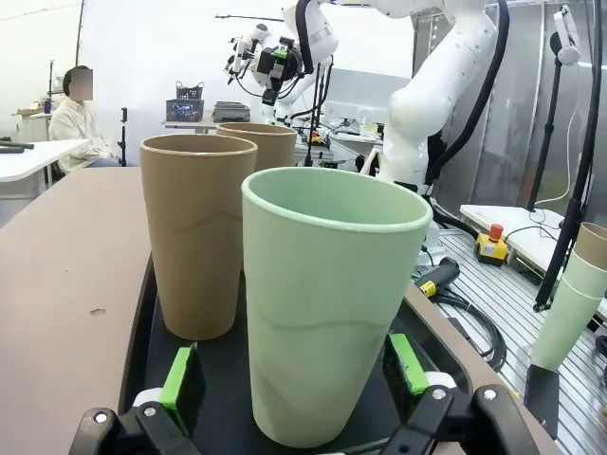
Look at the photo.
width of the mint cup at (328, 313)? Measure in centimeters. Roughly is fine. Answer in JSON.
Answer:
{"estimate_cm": 7}
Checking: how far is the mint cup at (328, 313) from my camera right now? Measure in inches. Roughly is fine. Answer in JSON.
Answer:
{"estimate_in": 5}
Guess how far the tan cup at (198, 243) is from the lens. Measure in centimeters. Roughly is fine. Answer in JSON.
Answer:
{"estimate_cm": 23}
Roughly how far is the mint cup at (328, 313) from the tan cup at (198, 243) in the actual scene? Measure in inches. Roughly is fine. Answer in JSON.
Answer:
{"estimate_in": 5}
